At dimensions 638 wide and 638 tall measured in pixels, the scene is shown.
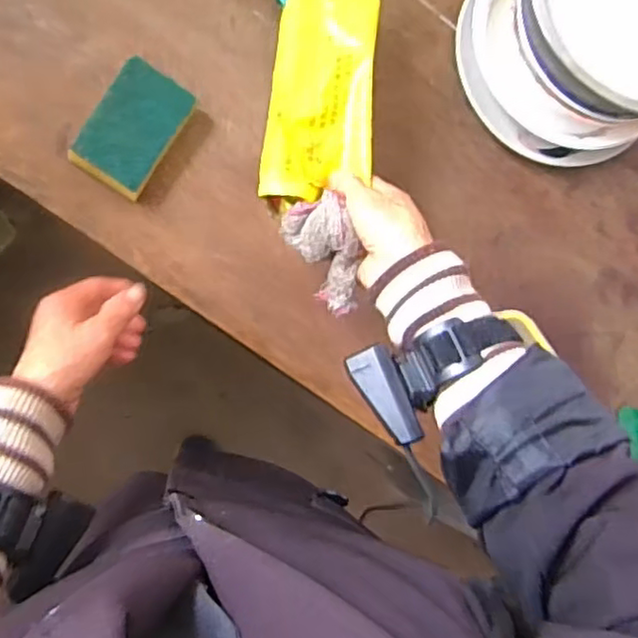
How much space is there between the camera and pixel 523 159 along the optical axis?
0.648 meters

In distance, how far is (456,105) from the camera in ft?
2.069

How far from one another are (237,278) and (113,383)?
0.658 m

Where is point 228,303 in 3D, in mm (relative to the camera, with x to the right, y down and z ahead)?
(-80, -13, 563)

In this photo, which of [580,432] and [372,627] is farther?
[580,432]

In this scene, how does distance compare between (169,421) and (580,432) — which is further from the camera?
(169,421)

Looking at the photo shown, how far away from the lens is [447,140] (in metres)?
0.625

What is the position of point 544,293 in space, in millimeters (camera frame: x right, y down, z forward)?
(205, -23, 640)

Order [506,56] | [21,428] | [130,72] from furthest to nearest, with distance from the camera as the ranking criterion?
[506,56], [130,72], [21,428]

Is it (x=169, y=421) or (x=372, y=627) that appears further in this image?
(x=169, y=421)

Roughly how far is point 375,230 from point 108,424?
828mm

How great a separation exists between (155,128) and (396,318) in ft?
0.850

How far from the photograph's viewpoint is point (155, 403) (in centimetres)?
115.6

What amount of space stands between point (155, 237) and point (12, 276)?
2.117 ft

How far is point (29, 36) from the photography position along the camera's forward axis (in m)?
0.544

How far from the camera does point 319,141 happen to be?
1.675 ft

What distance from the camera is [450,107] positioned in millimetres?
628

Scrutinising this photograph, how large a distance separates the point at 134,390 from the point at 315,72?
2.562 ft

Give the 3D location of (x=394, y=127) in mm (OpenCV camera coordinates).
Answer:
(66, -176, 624)

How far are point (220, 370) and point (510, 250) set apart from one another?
656 millimetres

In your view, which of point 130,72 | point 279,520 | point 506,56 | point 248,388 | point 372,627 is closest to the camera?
point 372,627

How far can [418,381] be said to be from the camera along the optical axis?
434 millimetres

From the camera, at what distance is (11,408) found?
0.367 meters
